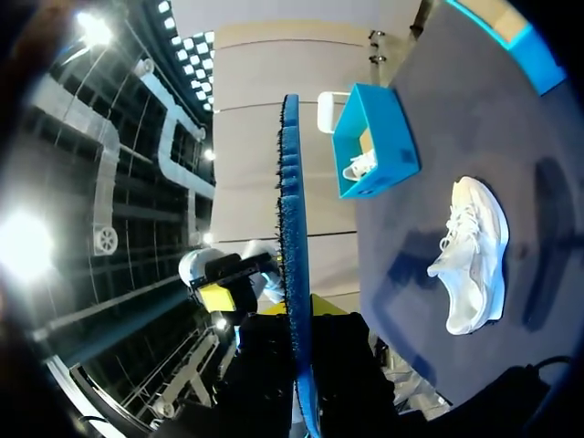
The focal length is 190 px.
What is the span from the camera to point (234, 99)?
1643 mm

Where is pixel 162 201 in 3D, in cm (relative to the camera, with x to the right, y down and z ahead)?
(-409.8, -67.2, 441.4)

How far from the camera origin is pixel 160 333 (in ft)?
12.318

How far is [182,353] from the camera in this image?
14.389ft

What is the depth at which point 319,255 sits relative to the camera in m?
1.843

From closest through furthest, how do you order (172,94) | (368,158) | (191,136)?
(368,158), (172,94), (191,136)

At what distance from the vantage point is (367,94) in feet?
1.504

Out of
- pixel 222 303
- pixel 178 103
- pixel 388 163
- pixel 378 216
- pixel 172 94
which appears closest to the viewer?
pixel 222 303

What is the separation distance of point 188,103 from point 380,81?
5.804 meters

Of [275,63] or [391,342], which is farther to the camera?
[275,63]

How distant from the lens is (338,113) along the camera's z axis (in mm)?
1822

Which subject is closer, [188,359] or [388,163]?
[388,163]

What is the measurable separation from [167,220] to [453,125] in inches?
244.36

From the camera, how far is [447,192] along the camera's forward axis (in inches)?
13.99

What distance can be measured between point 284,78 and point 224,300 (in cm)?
218.2

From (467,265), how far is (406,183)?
1.264 ft

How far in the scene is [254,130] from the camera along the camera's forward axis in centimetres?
179.2

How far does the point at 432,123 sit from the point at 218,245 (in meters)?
1.817

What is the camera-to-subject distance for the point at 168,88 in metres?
3.578

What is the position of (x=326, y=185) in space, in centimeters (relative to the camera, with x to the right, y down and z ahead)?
(21.7, -39.7, 193.1)

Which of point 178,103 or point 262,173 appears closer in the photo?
point 262,173

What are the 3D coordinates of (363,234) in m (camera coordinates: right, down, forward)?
(0.293, 0.048, 0.931)

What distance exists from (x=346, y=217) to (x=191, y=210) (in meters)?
5.680
